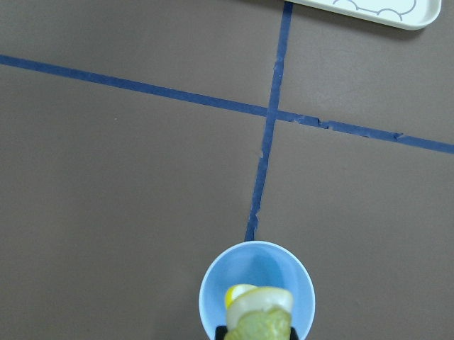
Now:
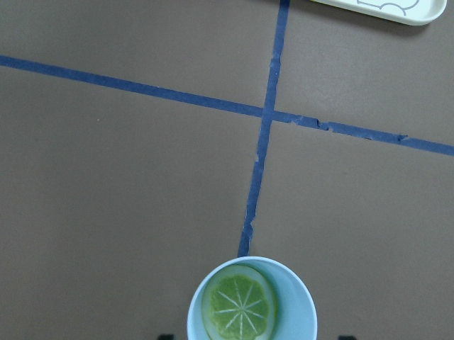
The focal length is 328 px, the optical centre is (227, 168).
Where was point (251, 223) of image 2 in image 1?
[256, 214]
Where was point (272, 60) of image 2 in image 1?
[276, 63]
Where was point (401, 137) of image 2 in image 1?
[397, 135]
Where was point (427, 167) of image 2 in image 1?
[421, 163]
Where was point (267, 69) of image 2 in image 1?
[271, 72]
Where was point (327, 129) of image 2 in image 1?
[327, 127]
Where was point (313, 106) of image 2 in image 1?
[314, 106]
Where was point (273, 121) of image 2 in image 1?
[277, 120]
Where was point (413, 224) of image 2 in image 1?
[408, 216]
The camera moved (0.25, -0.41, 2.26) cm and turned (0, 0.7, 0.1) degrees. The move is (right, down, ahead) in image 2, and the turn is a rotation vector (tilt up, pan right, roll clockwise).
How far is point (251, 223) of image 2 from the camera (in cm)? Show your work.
Same point in image 1: (256, 214)
Lens distortion: small
Without the rotation = (256, 214) rotated by (0, -0.7, -0.1) degrees = (252, 214)
Parallax in y = 214 − 223 = -9 px, too small to triangulate
Estimated depth ≈ 28.3 cm
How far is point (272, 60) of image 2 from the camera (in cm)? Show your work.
Same point in image 1: (276, 63)
Lens distortion: small
Without the rotation = (276, 63) rotated by (0, -0.7, -0.1) degrees = (272, 63)
Parallax in y = 63 − 60 = 3 px, too small to triangulate
Estimated depth ≈ 31.7 cm
